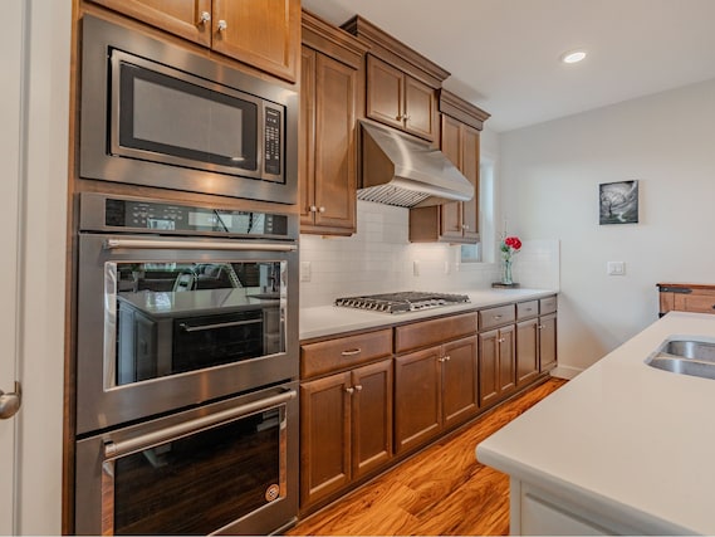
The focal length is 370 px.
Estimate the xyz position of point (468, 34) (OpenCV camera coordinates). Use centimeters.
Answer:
(70, -148, 241)

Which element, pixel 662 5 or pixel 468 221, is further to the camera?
pixel 468 221

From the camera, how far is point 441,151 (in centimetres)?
295

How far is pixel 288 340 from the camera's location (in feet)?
5.17

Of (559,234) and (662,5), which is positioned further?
(559,234)

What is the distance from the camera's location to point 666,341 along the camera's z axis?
156 centimetres

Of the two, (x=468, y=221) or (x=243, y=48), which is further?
(x=468, y=221)

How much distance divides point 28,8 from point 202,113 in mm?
510

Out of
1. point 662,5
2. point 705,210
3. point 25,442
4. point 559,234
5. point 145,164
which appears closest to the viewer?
point 25,442

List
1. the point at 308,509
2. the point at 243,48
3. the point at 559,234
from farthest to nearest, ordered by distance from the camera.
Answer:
the point at 559,234 > the point at 308,509 > the point at 243,48

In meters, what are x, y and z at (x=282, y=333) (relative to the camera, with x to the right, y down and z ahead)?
(-0.32, 0.27, 1.56)

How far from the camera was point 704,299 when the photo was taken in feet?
9.53

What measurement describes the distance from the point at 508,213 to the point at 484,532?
3.25 m

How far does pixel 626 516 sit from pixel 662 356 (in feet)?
3.87

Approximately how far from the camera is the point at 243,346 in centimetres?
145

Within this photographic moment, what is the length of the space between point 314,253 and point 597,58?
2.40 meters

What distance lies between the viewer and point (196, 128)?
51.8 inches

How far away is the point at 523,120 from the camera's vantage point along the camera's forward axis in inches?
153

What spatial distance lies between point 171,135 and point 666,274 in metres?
3.82

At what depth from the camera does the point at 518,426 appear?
76cm

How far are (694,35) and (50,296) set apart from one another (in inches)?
144

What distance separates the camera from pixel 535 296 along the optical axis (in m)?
3.43

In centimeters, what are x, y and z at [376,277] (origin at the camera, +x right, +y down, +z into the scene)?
(14, 7, 284)
